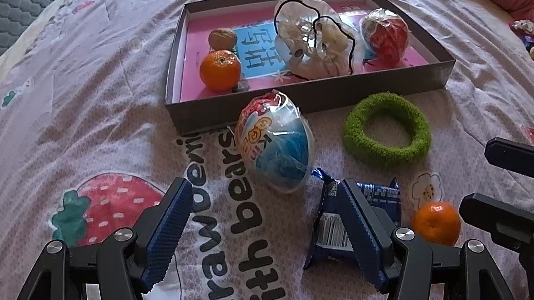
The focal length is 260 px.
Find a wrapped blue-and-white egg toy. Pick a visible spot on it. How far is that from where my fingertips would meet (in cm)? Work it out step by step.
Where the fingertips would meet: at (266, 182), depth ≈ 13.1 cm
Wrapped blue-and-white egg toy: at (275, 148), depth ≈ 15.0 cm
Forward = object depth - fingertip depth = 15.0 - 13.1 = 1.9 cm
Right of the fingertips ≈ 0.5 cm
Down from the fingertips ≈ -1.5 cm
Straight-line distance = sqrt(forward^2 + right^2 + down^2) = sqrt(1.9^2 + 0.5^2 + (-1.5)^2) = 2.5 cm
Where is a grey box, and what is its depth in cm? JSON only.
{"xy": [313, 102], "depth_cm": 22.5}
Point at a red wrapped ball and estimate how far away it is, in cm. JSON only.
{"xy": [386, 35], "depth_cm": 24.6}
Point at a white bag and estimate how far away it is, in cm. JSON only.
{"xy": [313, 45], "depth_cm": 24.8}
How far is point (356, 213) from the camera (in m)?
0.09
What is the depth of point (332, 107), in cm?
23.2
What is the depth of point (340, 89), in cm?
22.0
